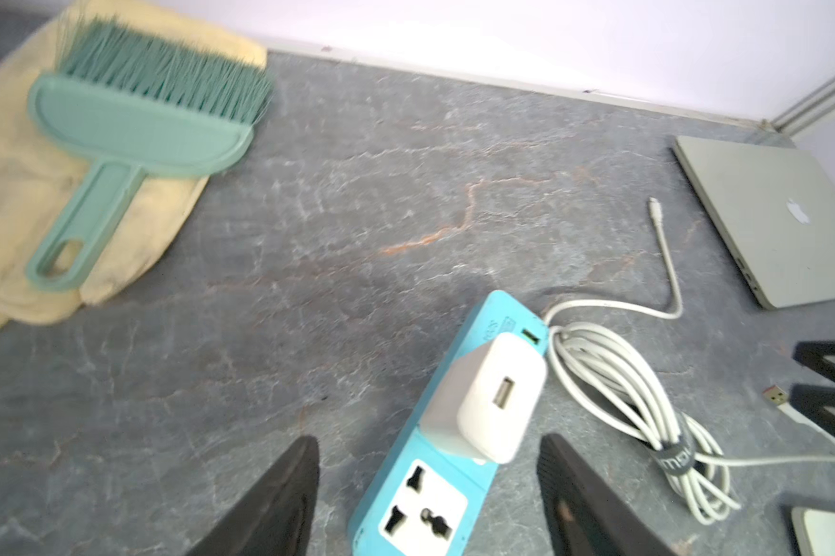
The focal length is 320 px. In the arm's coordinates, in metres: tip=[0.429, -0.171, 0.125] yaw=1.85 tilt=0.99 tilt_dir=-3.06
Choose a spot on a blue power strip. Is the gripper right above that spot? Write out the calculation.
Blue power strip: pixel (407, 484)
Where the gripper would land: (370, 454)
Offset right in the picture ≈ 0.016 m
Offset up in the picture ≈ -0.013 m
Picture right, in the arm's axes = (cos(yaw), sin(yaw)) = (cos(1.85), sin(1.85)) = (-0.276, 0.961)
Picture up, in the arm's axes = (-sin(yaw), cos(yaw)) = (-0.961, -0.276)
Move = offset right × picture right + offset up × picture up = 0.016 × (-0.276, 0.961) + (-0.013) × (-0.961, -0.276) = (0.008, 0.019) m
Goal = tip + move = (0.429, -0.171) + (0.008, 0.019) = (0.437, -0.152) m
Length of the move = √(0.008² + 0.019²) = 0.021 m
Lined up (within 0.02 m)? 0.021 ≥ 0.02, so no
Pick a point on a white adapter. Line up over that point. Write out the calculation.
White adapter: pixel (486, 400)
Where the gripper would land: (370, 454)
Offset right in the picture ≈ 0.032 m
Offset up in the picture ≈ 0.018 m
Picture right, in the arm's axes = (cos(yaw), sin(yaw)) = (cos(1.85), sin(1.85)) = (-0.276, 0.961)
Picture up, in the arm's axes = (-sin(yaw), cos(yaw)) = (-0.961, -0.276)
Move = offset right × picture right + offset up × picture up = 0.032 × (-0.276, 0.961) + 0.018 × (-0.961, -0.276) = (-0.026, 0.026) m
Goal = tip + move = (0.429, -0.171) + (-0.026, 0.026) = (0.403, -0.145) m
Length of the move = √((-0.026)² + 0.026²) = 0.037 m
Lined up before moving (within 0.02 m)? 0.037 ≥ 0.02, so no
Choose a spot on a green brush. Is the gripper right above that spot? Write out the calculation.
Green brush: pixel (145, 119)
Where the gripper would land: (370, 454)
Offset right in the picture ≈ -0.165 m
Offset up in the picture ≈ 0.184 m
Picture right, in the arm's axes = (cos(yaw), sin(yaw)) = (cos(1.85), sin(1.85)) = (-0.276, 0.961)
Picture up, in the arm's axes = (-sin(yaw), cos(yaw)) = (-0.961, -0.276)
Move = offset right × picture right + offset up × picture up = -0.165 × (-0.276, 0.961) + 0.184 × (-0.961, -0.276) = (-0.131, -0.209) m
Goal = tip + move = (0.429, -0.171) + (-0.131, -0.209) = (0.298, -0.380) m
Length of the move = √((-0.131)² + (-0.209)²) = 0.247 m
Lined up (within 0.02 m)? 0.247 ≥ 0.02, so no
